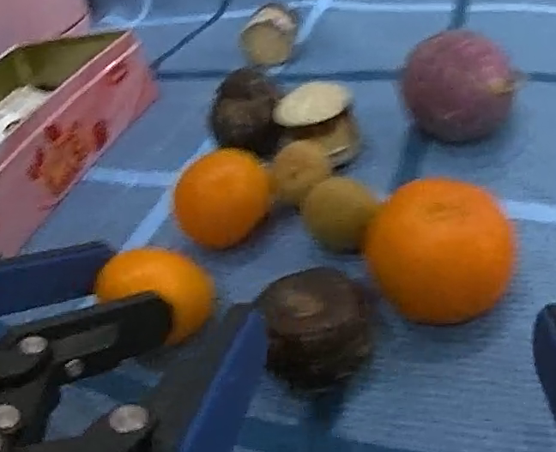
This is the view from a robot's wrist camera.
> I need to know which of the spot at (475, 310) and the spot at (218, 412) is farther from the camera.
the spot at (475, 310)
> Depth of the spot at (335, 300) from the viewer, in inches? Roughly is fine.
~6in
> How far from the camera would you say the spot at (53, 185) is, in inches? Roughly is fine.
~10in
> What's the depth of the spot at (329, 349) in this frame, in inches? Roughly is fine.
~5in
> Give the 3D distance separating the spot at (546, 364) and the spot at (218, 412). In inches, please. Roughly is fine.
~3in
